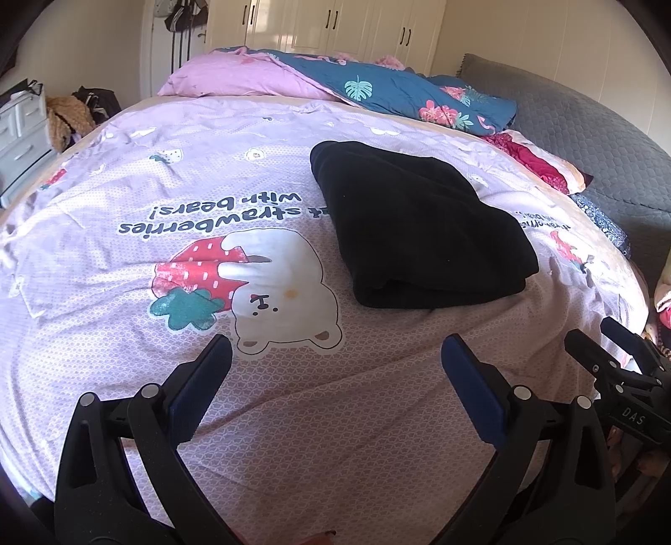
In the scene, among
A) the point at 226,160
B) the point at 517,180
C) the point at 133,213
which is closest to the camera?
the point at 133,213

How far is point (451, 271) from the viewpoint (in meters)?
0.184

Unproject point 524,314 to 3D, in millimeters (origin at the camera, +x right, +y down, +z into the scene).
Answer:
(178, 45, 194)

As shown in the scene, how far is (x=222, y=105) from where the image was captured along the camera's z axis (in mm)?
520

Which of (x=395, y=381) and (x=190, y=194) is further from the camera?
(x=190, y=194)

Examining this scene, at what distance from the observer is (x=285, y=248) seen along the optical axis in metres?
0.237

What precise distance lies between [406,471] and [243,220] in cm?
26.2

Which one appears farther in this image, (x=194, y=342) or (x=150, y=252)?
(x=150, y=252)

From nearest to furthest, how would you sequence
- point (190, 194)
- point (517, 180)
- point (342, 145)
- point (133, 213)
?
1. point (133, 213)
2. point (190, 194)
3. point (342, 145)
4. point (517, 180)

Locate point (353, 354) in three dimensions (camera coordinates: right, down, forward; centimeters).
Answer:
(1.2, 5.6, 15.8)

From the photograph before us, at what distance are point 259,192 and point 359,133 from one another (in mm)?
351

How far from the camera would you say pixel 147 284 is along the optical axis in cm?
17.2

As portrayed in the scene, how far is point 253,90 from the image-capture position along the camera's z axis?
0.886 meters

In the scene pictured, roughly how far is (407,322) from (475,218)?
0.391ft

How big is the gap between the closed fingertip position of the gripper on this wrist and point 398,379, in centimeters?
5.4

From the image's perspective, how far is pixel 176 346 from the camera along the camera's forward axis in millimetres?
143

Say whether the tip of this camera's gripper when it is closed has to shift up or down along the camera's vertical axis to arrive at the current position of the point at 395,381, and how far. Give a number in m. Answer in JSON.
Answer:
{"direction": "down", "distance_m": 0.035}

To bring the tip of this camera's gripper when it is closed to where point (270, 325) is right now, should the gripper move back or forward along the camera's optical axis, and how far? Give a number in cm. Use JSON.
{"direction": "forward", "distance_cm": 3.8}

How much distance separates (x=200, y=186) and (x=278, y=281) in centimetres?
18.7

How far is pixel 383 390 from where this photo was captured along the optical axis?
140mm

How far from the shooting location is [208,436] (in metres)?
0.107

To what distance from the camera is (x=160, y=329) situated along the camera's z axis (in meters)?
0.147

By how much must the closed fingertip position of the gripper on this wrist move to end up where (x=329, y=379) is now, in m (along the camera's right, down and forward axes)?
(-0.003, 0.033, 0.015)

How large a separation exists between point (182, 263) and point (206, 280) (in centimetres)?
3.4

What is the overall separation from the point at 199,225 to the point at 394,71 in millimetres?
1076

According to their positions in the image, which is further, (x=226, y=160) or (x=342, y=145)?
(x=226, y=160)

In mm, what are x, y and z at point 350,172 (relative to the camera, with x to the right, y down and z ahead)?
(15, -93, 243)
